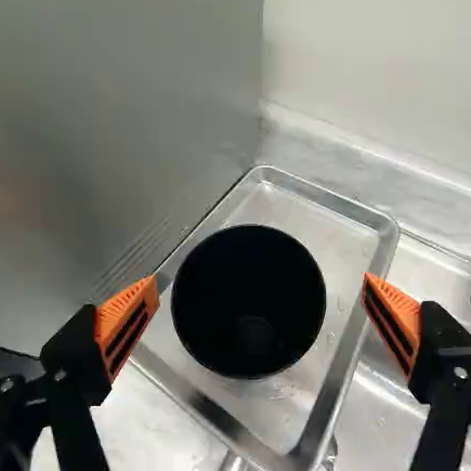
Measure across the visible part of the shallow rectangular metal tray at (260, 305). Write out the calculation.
True size ~ 33.2 cm
Opposite edges: (215, 432), (306, 181)
Size in the image = sqrt((306 - 215)**2 + (432 - 181)**2) = 267 px
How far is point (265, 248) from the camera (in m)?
0.182
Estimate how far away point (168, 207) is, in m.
0.268
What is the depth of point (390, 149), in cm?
35.0
